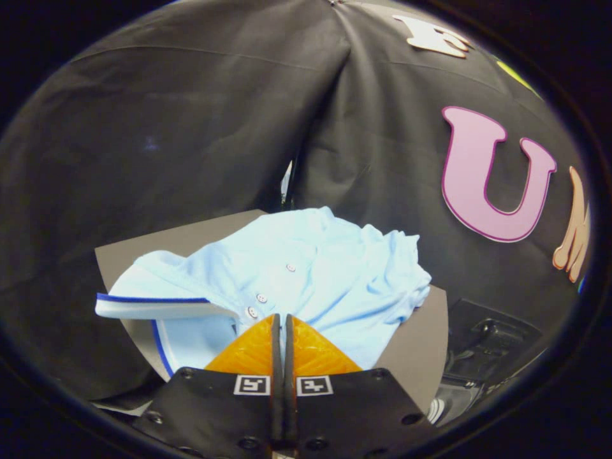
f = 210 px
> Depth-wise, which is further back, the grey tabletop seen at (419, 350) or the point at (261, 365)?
The grey tabletop seen at (419, 350), by depth.
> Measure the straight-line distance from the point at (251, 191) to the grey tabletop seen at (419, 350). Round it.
I get 0.39 m.
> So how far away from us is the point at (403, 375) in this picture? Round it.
About 0.12 m.
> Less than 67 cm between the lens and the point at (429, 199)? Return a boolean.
true
